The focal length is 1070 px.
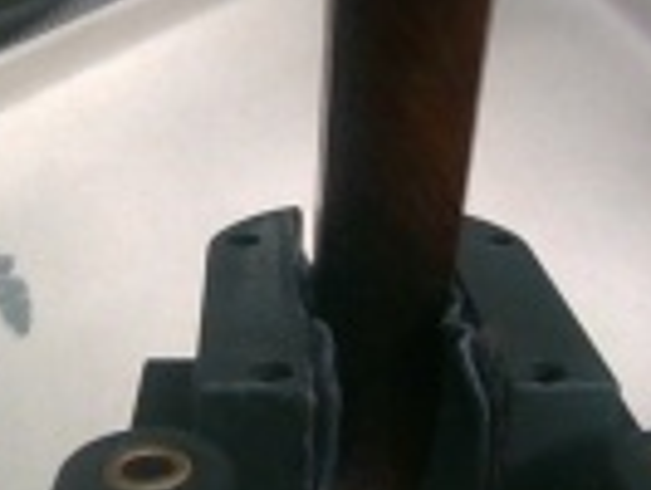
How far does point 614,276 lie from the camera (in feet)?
1.02

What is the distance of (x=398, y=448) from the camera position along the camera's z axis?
9.5 centimetres

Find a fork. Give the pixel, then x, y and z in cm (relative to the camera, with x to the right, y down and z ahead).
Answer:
(413, 26), at (0.6, -1.6, 7.8)

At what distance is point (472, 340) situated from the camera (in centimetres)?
8.7

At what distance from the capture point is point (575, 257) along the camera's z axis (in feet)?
1.01

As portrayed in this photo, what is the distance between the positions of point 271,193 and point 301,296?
0.594 feet

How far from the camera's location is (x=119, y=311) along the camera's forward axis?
9.34 inches

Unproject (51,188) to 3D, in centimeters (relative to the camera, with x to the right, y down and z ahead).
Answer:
(-6.5, -1.3, 24.7)

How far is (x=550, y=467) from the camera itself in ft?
0.26

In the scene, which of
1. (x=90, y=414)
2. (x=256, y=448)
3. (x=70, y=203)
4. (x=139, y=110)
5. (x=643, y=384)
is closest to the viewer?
(x=256, y=448)

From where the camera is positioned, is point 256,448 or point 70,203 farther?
point 70,203

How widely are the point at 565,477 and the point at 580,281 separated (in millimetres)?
231

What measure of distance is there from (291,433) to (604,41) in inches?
12.60

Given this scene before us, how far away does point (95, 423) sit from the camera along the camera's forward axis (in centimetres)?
22.0

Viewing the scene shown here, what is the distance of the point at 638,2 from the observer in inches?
15.05

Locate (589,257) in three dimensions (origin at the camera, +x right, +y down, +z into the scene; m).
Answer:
(0.075, 0.004, 0.310)

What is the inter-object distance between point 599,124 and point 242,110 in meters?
0.12

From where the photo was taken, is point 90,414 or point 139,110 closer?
point 90,414
